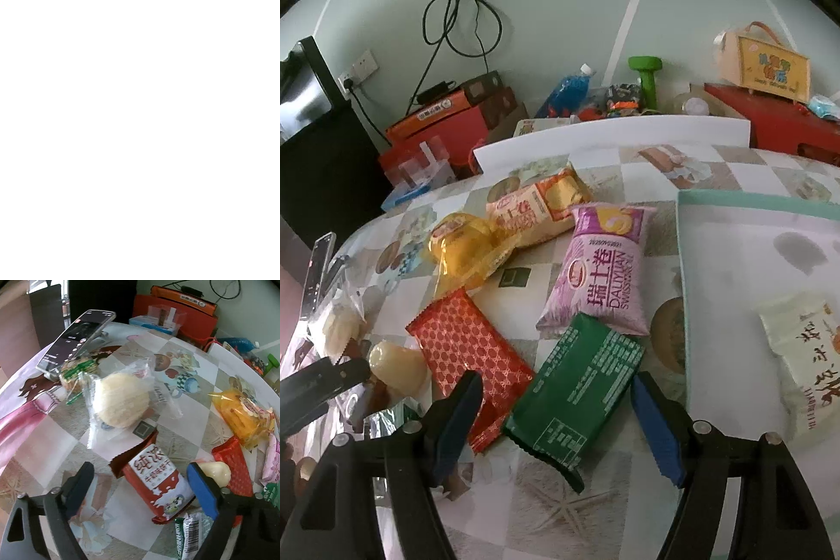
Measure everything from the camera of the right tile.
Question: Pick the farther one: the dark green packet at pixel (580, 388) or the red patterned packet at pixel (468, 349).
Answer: red patterned packet

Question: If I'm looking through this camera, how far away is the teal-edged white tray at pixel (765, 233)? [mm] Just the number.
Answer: 167

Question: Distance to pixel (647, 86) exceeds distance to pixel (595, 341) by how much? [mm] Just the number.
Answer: 313

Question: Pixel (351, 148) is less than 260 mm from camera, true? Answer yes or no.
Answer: No.

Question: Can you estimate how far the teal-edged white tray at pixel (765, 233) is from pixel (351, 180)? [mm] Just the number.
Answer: 717

